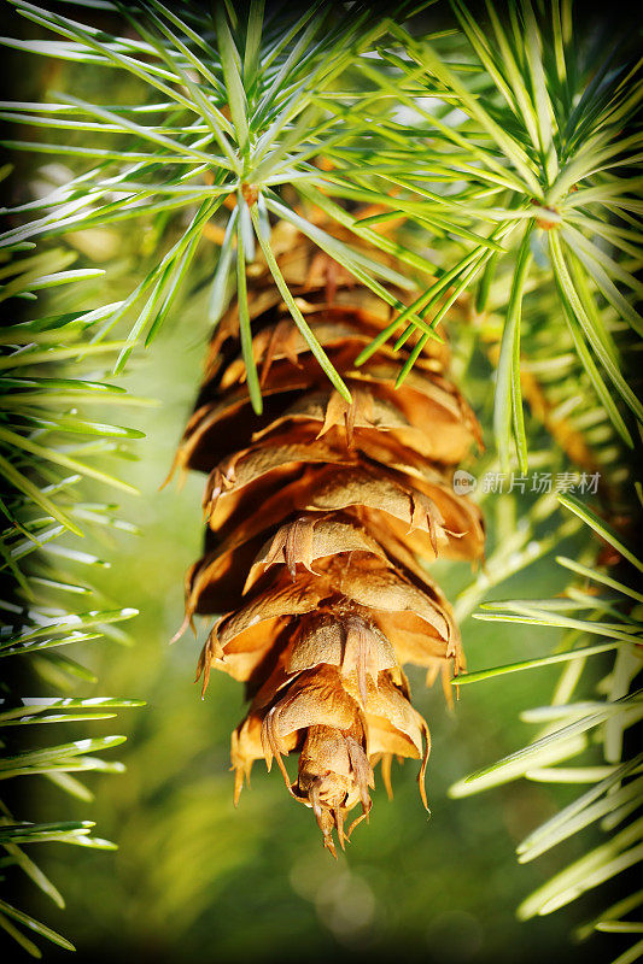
**Question:** Please report the distance between the lens and the pine cone. Answer in a sentence.
**Answer:** From the viewpoint of this photo, the pine cone is 89 millimetres away.

**Question:** How wide do my fingers need to spread to hold the pine cone? Answer in a sentence.
**Answer:** A grasp on the pine cone requires a jaw opening of about 30 millimetres.

**Question:** what length is the pine cone
Answer in a sentence.
**Answer:** The actual length of the pine cone is close to 70 millimetres.

